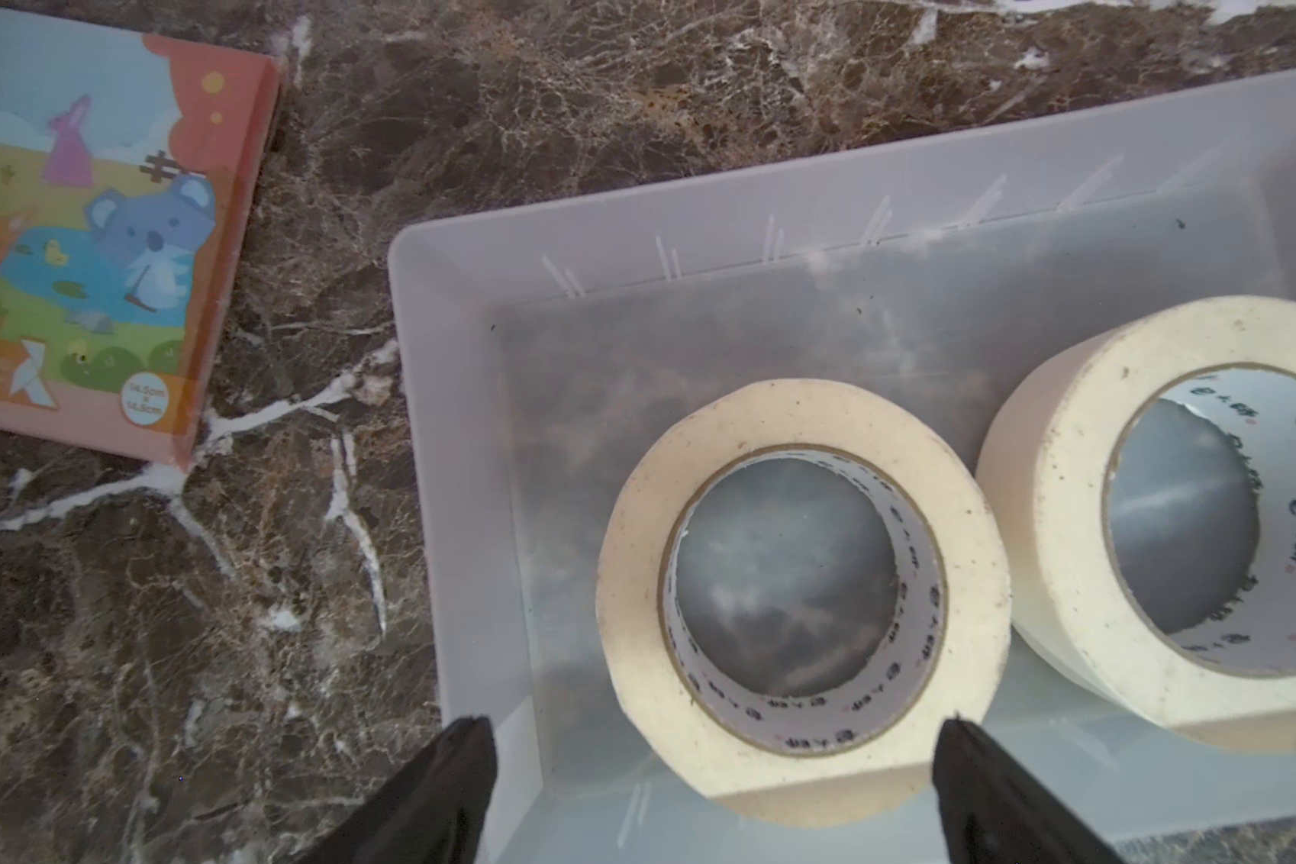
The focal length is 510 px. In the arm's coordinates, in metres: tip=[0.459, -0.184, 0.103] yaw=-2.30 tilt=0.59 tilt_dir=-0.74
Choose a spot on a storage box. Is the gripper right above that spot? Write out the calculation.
Storage box: pixel (899, 269)
Spot straight below the gripper: (714, 641)
Gap right in the image ≈ 0.066 m
Gap up in the image ≈ 0.122 m
Image right, in the arm's axes = (cos(yaw), sin(yaw)) = (cos(-2.30), sin(-2.30)) = (-0.666, -0.746)
Image up, in the arm's axes = (-sin(yaw), cos(yaw)) = (0.746, -0.666)
Move = gap right × image right + gap up × image up = 0.066 × (-0.666, -0.746) + 0.122 × (0.746, -0.666) = (0.047, -0.130) m
Target = tip + move = (0.459, -0.184) + (0.047, -0.130) = (0.506, -0.314) m
Distance to move = √(0.047² + (-0.130)²) = 0.138 m
Lined up (within 0.02 m)? 0.138 ≥ 0.02, so no
